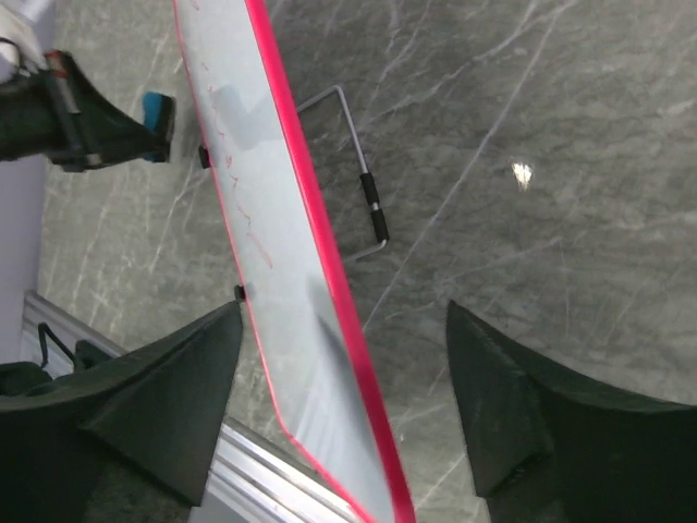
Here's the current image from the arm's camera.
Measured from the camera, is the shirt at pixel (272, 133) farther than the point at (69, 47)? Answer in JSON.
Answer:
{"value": null}
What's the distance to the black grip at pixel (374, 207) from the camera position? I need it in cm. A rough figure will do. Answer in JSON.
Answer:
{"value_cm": 36}
